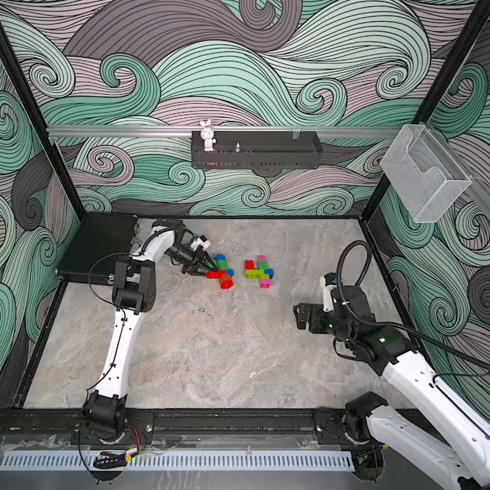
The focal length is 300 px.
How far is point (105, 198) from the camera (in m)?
1.208
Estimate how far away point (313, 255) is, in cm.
111.2
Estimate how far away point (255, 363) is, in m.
0.857
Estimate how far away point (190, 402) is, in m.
0.791
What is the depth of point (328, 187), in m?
1.177
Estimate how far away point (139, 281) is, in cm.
70.2
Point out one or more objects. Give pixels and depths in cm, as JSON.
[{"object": "black case", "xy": [101, 241], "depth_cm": 109.2}]
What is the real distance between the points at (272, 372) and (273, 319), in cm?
16.1
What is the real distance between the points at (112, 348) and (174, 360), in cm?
23.6
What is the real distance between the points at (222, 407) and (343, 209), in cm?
91.4
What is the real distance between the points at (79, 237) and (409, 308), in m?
1.189
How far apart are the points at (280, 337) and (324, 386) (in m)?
0.171
